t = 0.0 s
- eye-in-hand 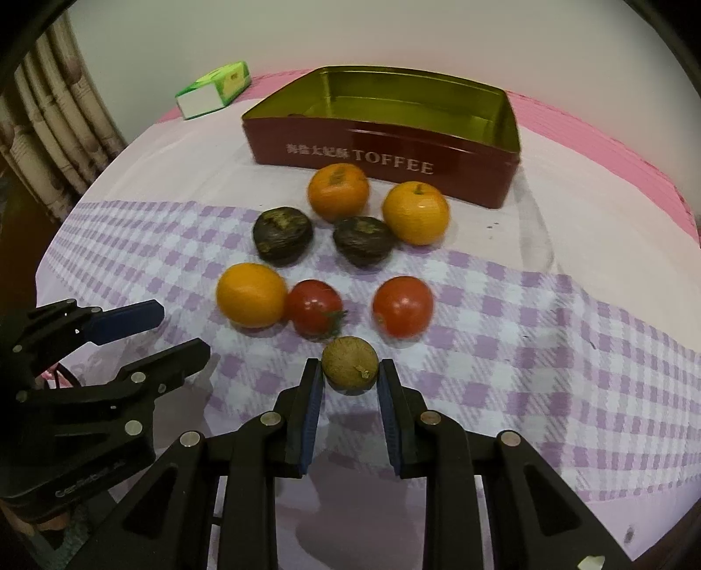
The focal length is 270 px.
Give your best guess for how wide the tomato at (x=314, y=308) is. 3.0 cm.
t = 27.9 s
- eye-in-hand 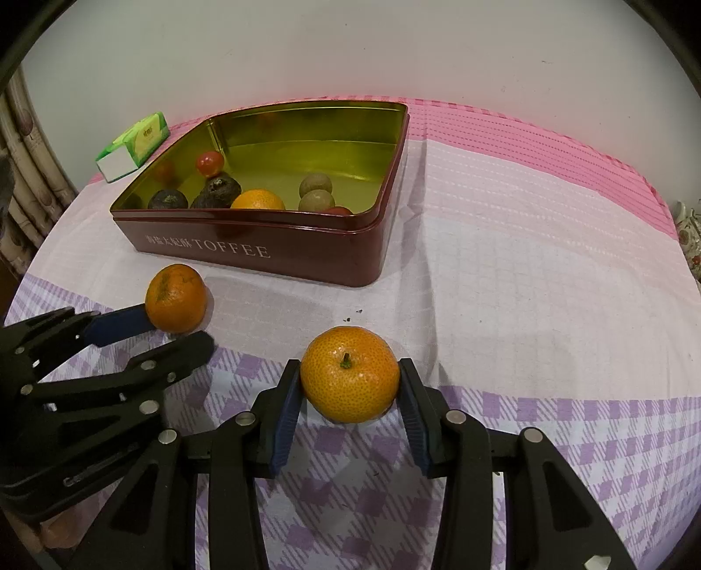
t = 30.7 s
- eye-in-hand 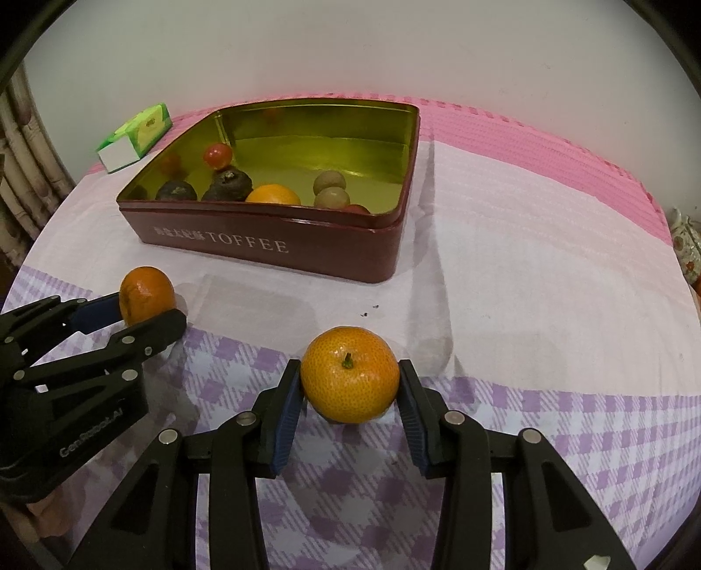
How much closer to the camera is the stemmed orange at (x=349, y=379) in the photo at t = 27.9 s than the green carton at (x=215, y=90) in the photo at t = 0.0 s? 21.8 cm.
